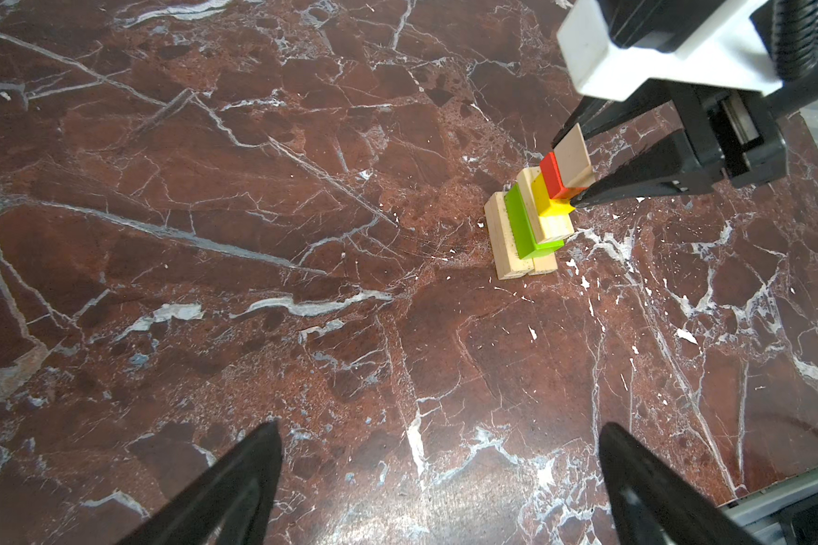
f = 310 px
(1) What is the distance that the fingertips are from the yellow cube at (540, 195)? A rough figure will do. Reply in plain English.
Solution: My estimate: 20 cm.
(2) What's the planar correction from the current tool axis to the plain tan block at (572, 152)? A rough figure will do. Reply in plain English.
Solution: It's 9 cm right and 5 cm up in the gripper's frame.
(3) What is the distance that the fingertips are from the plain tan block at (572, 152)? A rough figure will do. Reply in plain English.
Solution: My estimate: 19 cm.
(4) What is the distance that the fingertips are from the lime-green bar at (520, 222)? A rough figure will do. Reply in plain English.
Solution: My estimate: 22 cm.
